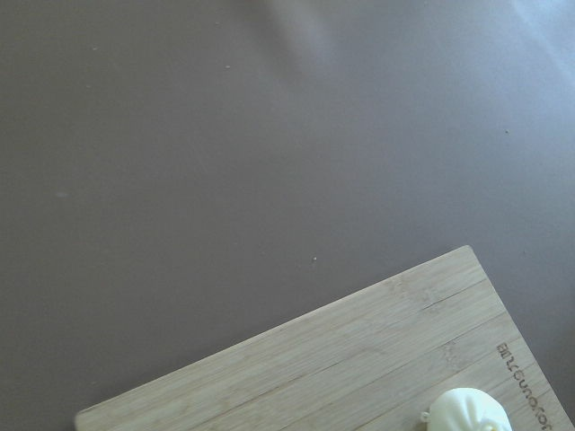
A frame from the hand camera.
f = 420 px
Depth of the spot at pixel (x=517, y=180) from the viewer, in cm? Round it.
44 centimetres
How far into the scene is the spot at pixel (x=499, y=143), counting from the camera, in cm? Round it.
46 centimetres
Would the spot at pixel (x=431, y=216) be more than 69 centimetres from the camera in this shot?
no
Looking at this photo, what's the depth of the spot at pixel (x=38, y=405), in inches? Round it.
11 inches
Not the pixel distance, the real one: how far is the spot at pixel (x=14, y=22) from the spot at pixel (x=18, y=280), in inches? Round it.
10 inches
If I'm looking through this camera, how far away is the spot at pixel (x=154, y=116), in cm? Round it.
38 centimetres
